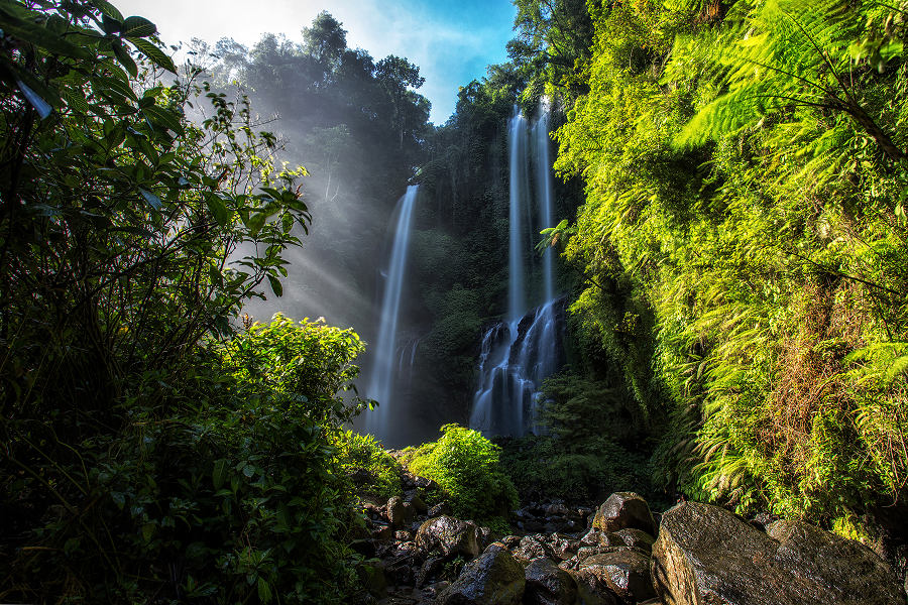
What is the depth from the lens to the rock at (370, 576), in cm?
335.7
